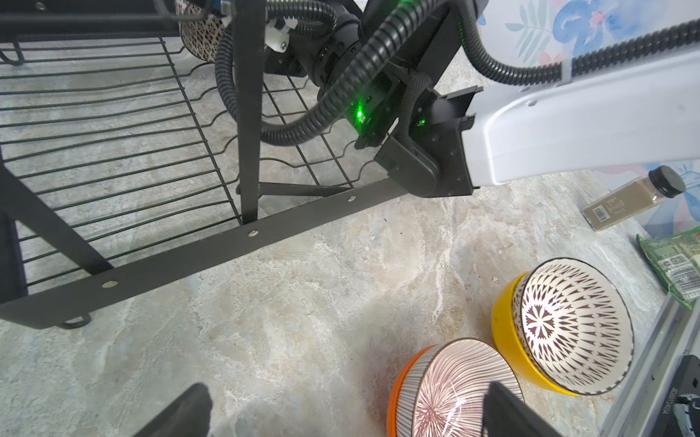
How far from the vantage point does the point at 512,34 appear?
25.18 inches

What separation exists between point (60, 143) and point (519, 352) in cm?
46.4

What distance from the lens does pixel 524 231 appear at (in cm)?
41.2

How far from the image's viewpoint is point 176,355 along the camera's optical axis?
0.218 metres

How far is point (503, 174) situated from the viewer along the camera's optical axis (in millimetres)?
208

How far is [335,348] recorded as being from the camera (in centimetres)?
25.8

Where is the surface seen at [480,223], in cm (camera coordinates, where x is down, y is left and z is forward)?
(0.7, -18.0, 39.3)

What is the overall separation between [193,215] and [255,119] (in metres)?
0.183

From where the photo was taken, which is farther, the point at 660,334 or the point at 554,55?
the point at 554,55

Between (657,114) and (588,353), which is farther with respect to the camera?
(588,353)

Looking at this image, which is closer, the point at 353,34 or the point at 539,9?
the point at 353,34

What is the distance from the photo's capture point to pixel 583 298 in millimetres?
294

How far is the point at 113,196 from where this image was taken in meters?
0.258

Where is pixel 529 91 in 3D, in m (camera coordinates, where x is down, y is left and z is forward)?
(-0.074, -0.114, 0.184)

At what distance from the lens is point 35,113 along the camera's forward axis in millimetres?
271

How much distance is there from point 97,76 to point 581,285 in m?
0.549

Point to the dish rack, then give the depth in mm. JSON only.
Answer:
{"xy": [251, 235], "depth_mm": 222}

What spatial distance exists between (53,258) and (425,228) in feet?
1.186
